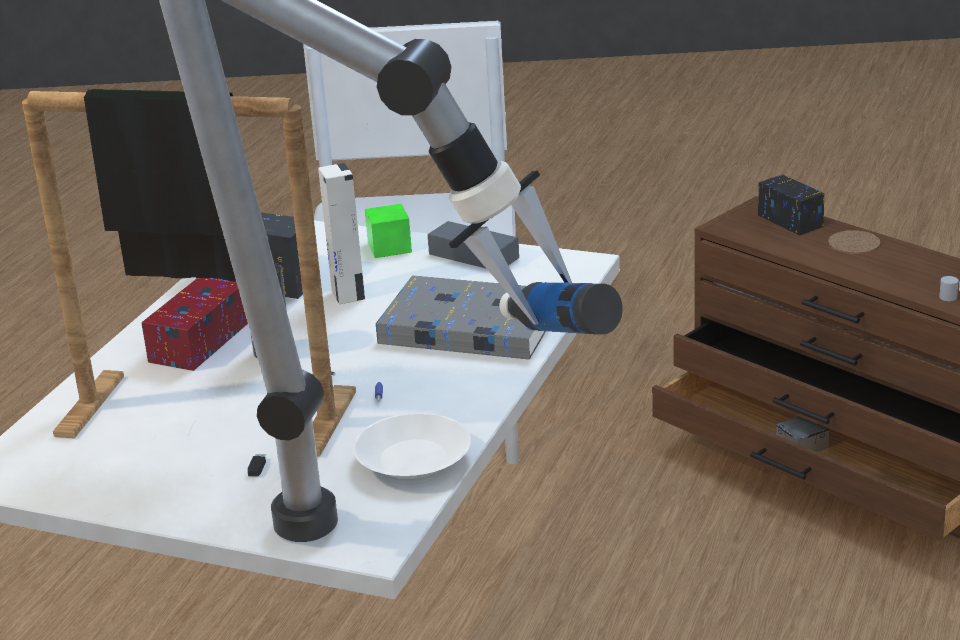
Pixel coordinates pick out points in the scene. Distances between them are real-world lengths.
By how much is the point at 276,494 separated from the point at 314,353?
0.19 m

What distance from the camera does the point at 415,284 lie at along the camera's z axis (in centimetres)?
249.6

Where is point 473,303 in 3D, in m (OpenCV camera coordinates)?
(-0.009, -0.023, 2.432)

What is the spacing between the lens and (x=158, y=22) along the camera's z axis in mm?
5882

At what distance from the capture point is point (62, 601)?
335.1 centimetres

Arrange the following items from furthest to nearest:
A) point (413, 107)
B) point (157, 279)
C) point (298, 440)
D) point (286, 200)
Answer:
point (286, 200), point (157, 279), point (298, 440), point (413, 107)

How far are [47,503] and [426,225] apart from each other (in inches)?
66.92

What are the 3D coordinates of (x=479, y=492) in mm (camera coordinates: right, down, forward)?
(-1, 360, 3602)

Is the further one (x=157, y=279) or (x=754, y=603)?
(x=157, y=279)

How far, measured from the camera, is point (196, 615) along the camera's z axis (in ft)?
10.78

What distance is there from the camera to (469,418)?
221.9 cm

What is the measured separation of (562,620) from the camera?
3.21m

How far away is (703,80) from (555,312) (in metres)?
4.05

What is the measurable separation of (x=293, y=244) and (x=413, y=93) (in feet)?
2.86

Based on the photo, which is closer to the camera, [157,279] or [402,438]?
[402,438]

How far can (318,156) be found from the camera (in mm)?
3782

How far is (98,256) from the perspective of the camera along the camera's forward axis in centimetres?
474.1
